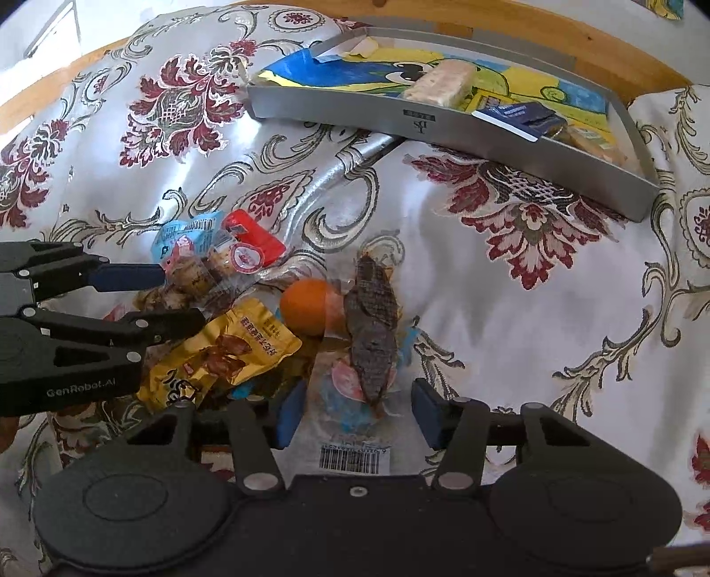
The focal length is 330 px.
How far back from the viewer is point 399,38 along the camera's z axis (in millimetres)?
351

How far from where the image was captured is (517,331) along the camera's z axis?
0.176 meters

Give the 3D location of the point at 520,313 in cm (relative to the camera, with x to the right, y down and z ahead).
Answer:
(9.4, 0.4, 17.7)

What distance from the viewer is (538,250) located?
0.174m

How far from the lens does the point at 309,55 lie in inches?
11.66

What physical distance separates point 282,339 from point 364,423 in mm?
69

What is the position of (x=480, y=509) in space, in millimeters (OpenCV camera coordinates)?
(21, 36, 47)

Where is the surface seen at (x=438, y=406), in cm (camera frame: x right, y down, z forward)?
(2.6, 3.2, 10.2)

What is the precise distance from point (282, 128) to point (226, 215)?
0.119m

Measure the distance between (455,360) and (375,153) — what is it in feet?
0.523

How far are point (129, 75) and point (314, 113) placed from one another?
259mm

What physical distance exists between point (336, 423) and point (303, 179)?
16.1 cm

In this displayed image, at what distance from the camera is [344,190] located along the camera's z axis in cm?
21.5

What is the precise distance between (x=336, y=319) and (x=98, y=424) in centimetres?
15.0

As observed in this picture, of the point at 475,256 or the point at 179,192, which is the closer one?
the point at 475,256

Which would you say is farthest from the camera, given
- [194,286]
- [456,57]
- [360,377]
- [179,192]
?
[456,57]

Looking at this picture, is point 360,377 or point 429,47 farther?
point 429,47

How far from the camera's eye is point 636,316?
15.3 cm

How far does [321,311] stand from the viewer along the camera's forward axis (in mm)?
187

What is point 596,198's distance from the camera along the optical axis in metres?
0.181

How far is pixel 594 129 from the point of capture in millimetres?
251

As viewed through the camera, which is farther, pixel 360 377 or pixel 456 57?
pixel 456 57

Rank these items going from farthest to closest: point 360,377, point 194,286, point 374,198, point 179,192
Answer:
point 179,192, point 374,198, point 194,286, point 360,377
